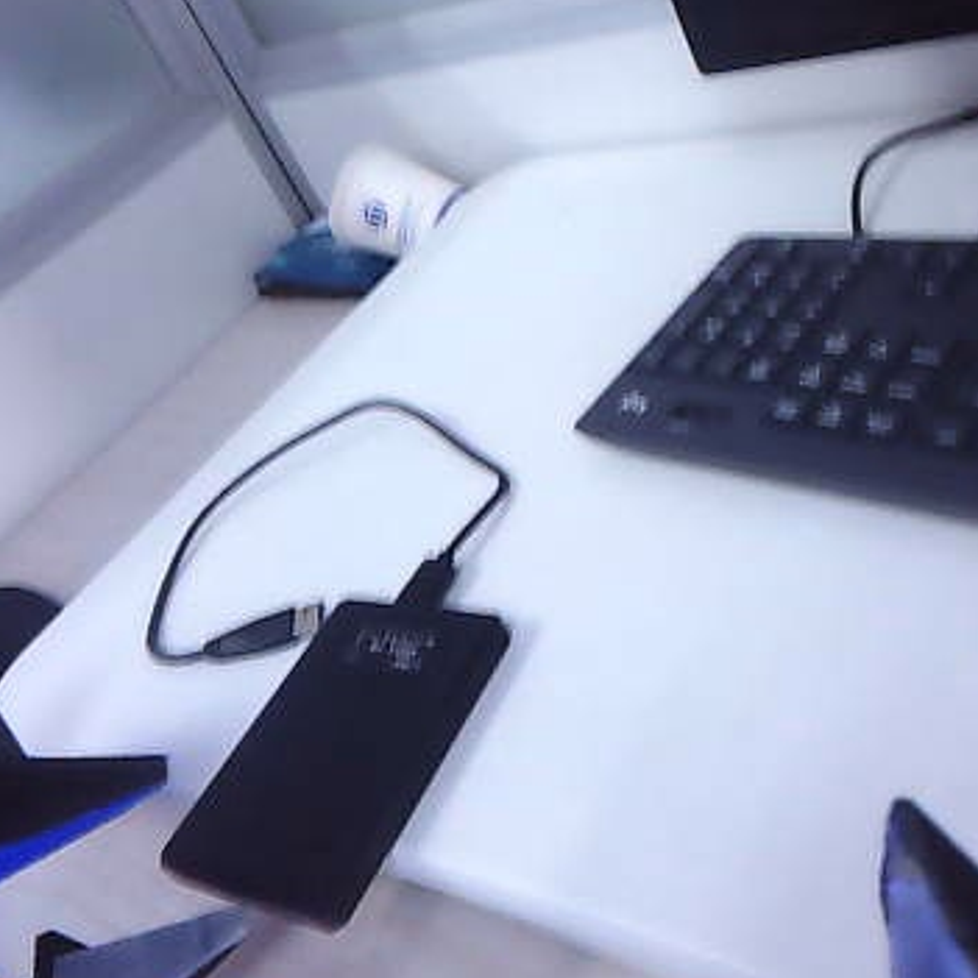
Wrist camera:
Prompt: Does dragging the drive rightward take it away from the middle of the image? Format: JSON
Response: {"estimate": "no"}

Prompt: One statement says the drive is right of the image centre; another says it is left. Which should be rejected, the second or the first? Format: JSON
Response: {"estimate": "the first"}

